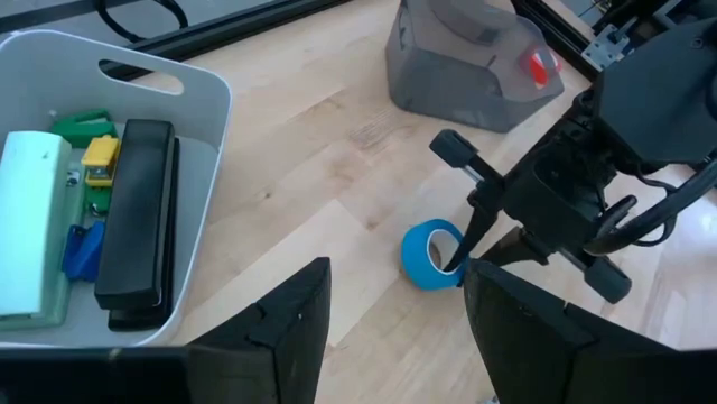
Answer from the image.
Question: The white bin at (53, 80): nearer than 18 cm to the end effector's fingertips? (yes/no)
Answer: no

